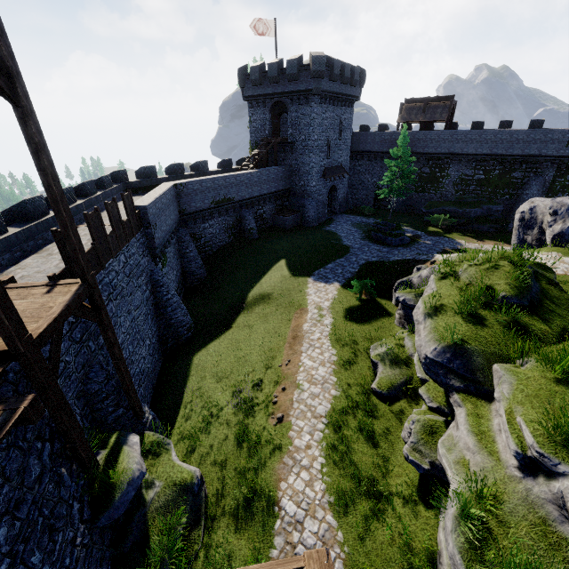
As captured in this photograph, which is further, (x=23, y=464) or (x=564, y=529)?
(x=23, y=464)

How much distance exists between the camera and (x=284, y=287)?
2186 centimetres

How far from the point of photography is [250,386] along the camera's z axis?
14.1 metres

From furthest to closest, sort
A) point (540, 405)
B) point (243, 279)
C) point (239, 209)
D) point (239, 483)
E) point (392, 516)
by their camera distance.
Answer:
point (239, 209), point (243, 279), point (239, 483), point (392, 516), point (540, 405)

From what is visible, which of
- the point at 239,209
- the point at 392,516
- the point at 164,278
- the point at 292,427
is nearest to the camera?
the point at 392,516

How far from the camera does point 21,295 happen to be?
7.75 meters

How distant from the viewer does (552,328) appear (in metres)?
8.62

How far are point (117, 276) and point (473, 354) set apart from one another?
45.7 feet

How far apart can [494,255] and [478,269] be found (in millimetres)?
1261

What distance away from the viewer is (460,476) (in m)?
6.53

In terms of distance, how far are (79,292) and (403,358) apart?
12670 mm

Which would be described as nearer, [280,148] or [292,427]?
[292,427]

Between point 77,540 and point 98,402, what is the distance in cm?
425

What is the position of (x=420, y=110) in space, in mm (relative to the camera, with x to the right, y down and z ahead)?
(17752, -22757, 37250)

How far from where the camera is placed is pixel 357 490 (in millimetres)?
8969

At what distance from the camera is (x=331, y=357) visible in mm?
14273

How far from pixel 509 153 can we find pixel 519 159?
127 centimetres

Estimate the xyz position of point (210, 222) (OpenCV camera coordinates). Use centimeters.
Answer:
(-721, -600, 2764)

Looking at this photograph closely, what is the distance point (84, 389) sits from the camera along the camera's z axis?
9.57m

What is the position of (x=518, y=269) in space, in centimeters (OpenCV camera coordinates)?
(863, -54, 1048)

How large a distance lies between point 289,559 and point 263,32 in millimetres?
39864

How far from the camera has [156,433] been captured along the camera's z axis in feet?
36.6
